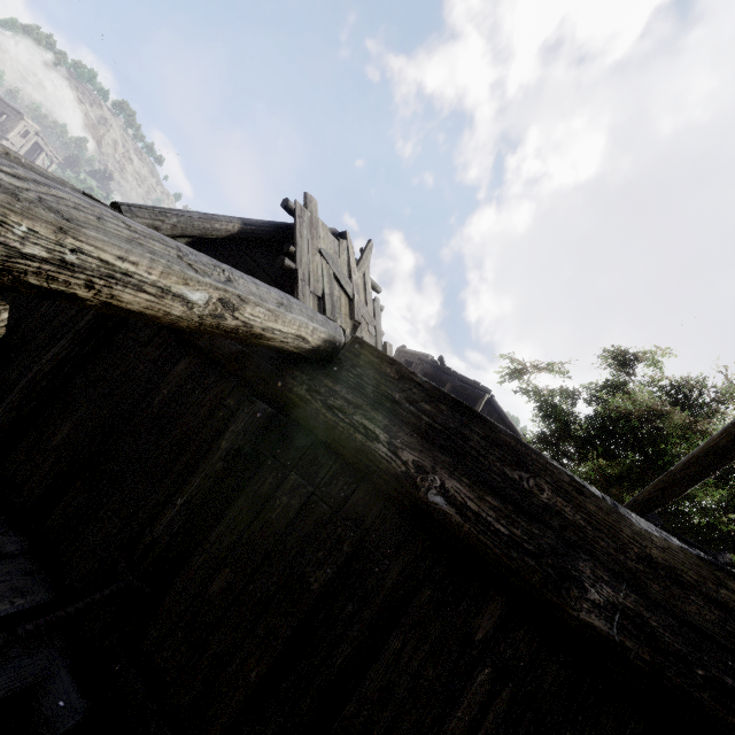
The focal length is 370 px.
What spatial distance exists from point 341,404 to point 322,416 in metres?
0.17

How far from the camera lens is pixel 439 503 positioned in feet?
7.78

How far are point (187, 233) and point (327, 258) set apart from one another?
111 inches

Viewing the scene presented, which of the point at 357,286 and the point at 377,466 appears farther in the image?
the point at 357,286

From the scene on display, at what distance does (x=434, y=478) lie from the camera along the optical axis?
2.43m

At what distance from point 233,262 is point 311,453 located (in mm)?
6068

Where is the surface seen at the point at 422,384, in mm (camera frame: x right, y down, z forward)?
(412, 126, 2775)

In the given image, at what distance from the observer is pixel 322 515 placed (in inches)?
104

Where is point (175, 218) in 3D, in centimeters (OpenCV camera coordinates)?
(-316, -244, 604)

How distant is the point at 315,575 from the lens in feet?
8.00

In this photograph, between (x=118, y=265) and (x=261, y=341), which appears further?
(x=261, y=341)

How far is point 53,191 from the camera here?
1248 mm

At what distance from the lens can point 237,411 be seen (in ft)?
10.1

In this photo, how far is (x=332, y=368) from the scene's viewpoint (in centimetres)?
296

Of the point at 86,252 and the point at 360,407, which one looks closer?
the point at 86,252

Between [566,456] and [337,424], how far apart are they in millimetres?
17484

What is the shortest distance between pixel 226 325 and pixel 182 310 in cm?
30

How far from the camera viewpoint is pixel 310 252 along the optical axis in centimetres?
764

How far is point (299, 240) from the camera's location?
7.39m

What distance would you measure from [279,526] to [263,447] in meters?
0.59

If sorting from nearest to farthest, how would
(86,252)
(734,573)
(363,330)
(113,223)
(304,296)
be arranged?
(86,252) < (113,223) < (734,573) < (304,296) < (363,330)

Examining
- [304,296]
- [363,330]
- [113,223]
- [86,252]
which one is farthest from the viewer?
[363,330]

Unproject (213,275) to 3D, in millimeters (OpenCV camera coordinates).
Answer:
(-783, -469, 1863)
